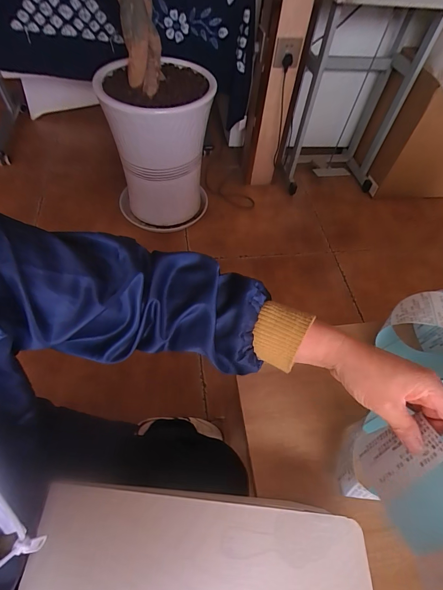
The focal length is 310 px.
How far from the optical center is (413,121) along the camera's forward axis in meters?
1.284

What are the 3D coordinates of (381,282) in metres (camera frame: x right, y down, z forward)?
(0.616, -0.049, 1.209)

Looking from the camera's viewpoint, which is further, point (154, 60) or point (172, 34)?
point (172, 34)

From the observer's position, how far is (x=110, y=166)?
1590 mm

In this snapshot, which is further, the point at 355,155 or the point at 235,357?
the point at 355,155

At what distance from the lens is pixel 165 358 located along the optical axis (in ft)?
3.204

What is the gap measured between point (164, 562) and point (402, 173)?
1.683 meters

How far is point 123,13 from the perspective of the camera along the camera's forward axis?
2.704ft

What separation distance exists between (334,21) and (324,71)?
0.160m

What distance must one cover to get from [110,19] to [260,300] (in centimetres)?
118.5

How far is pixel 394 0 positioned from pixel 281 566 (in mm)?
1424

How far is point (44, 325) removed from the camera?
0.243 meters

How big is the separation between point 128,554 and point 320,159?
5.889ft

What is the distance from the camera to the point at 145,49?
0.910 metres

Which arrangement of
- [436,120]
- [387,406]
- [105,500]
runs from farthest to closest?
[436,120] → [105,500] → [387,406]

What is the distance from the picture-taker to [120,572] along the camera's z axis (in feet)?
1.060

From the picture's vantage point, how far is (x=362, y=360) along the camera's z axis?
285 mm

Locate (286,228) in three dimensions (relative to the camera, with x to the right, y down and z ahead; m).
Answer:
(0.276, -0.282, 1.329)

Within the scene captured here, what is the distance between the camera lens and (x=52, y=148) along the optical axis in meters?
1.546

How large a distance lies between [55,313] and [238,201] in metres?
1.315

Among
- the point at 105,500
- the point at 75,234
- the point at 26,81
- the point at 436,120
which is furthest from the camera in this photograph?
the point at 26,81

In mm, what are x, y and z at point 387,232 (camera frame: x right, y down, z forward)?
(720, -273, 1362)

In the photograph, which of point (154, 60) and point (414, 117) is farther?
point (414, 117)
